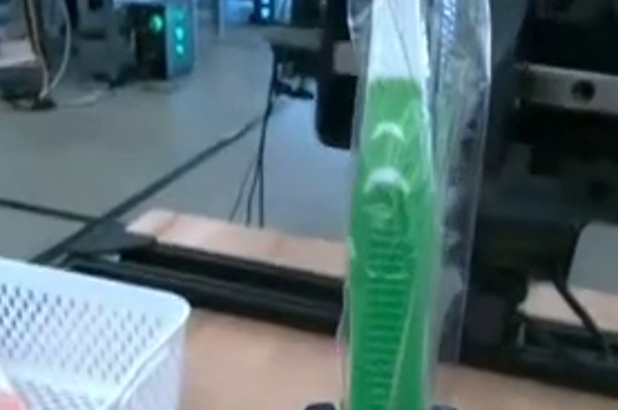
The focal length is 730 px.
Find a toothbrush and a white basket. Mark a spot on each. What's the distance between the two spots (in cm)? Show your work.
Toothbrush: pixel (391, 297), depth ~ 9.1 cm
White basket: pixel (83, 335), depth ~ 50.6 cm
Offset across the image ~ 17.6 cm
Depth offset = 50.6 - 9.1 = 41.5 cm
Distance = sqrt(offset across the image**2 + depth offset**2) = sqrt(17.6**2 + 41.5**2) = 45.1 cm
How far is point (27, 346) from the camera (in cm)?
52.2
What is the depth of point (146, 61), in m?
4.646
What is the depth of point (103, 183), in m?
3.173
